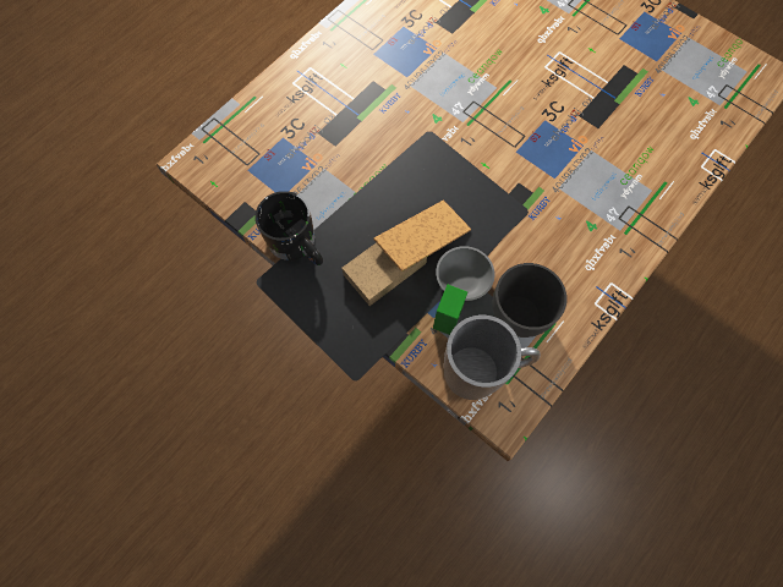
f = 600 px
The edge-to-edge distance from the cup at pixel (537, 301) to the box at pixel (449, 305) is 34 mm.
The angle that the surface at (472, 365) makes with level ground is 0°.
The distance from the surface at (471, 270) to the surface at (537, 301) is 101 mm.
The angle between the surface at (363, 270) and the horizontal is 0°.
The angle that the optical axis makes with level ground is 70°.
